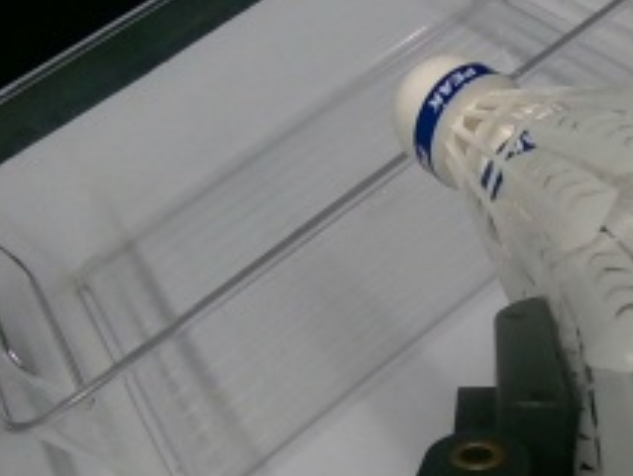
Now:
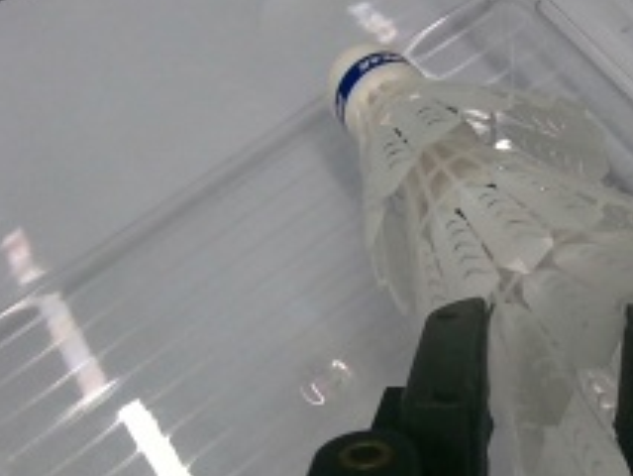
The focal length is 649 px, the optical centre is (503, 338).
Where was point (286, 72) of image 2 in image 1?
[354, 58]
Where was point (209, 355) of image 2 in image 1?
[304, 195]
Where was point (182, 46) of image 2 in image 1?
[294, 57]
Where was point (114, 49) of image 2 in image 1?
[255, 66]
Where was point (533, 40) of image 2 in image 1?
[504, 16]
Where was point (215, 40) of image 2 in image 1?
[313, 51]
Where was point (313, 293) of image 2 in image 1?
[367, 156]
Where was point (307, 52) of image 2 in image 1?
[367, 46]
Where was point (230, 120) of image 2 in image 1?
[321, 86]
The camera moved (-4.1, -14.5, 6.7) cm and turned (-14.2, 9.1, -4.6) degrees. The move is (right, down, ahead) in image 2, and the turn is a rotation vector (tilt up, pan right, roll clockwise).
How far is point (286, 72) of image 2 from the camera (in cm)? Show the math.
In image 1: (354, 58)
Lens distortion: small
Without the rotation = (354, 58) rotated by (14.2, -9.1, 4.6) degrees = (241, -203)
Parallax in y = -203 - 72 = -275 px
Pixels from centre = -203 - 338 = -541 px
Depth = (focal length × move down - pixels from centre × move ahead) / parallax = (649 × (-14.5) - (-541) × 6.7) / (-275) = (-9410.5 - (-3624.7)) / (-275) = -5785.8 / (-275) = 21.0 cm
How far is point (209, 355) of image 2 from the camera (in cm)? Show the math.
In image 1: (304, 195)
Lens distortion: small
Without the rotation = (304, 195) rotated by (14.2, -9.1, 4.6) degrees = (179, -28)
Parallax in y = -28 - 355 = -383 px
Pixels from centre = -28 - 338 = -366 px
Depth = (focal length × move down - pixels from centre × move ahead) / parallax = (649 × (-14.5) - (-366) × 6.7) / (-383) = (-9410.5 - (-2452.2)) / (-383) = -6958.3 / (-383) = 18.2 cm
